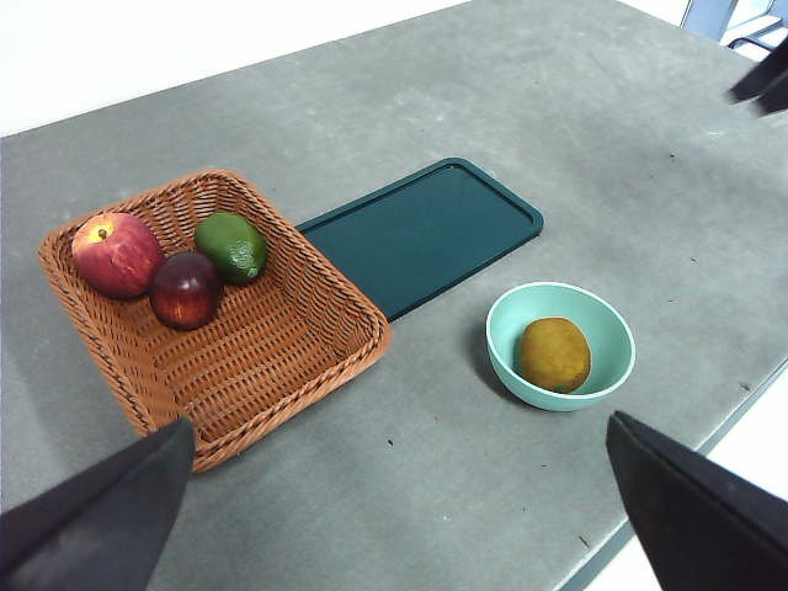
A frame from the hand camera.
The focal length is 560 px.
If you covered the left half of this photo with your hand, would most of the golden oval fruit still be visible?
yes
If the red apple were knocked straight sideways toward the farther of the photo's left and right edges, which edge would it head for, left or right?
right
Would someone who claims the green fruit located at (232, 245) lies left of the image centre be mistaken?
no
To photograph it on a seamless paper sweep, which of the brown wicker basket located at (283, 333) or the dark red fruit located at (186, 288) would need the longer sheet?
the brown wicker basket
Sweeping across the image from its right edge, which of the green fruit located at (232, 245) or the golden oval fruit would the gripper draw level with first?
the golden oval fruit
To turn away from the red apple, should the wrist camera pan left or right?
right
